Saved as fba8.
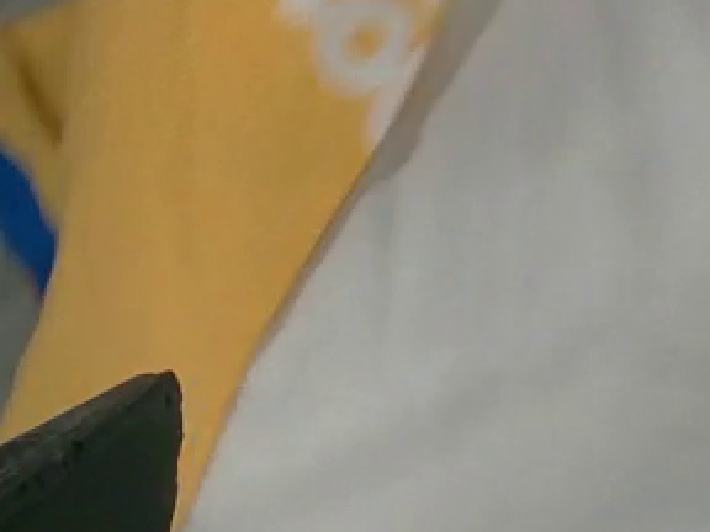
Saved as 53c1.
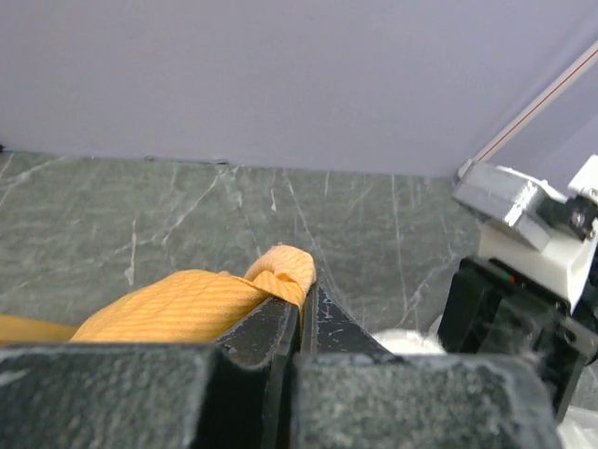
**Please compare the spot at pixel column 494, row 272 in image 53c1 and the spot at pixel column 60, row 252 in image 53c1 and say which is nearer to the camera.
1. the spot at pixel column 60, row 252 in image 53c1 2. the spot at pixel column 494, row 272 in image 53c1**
2

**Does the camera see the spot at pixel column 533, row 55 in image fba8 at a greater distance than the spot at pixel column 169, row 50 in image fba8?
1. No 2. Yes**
1

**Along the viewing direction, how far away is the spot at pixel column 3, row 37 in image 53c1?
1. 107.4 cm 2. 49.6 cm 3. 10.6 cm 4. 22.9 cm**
2

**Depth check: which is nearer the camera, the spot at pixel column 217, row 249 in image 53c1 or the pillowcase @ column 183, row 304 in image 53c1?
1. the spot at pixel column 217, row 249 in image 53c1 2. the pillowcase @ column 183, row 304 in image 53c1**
2

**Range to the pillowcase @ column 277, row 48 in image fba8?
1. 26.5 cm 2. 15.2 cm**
1

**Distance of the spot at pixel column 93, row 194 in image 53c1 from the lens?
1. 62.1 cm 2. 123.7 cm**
1

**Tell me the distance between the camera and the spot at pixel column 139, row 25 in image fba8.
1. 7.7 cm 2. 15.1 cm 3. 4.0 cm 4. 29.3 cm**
4

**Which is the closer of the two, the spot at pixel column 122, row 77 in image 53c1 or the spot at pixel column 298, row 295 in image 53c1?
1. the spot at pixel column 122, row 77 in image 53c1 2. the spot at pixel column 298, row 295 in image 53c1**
2

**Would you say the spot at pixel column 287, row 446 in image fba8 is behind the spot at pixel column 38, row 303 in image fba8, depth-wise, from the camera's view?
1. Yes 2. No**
2

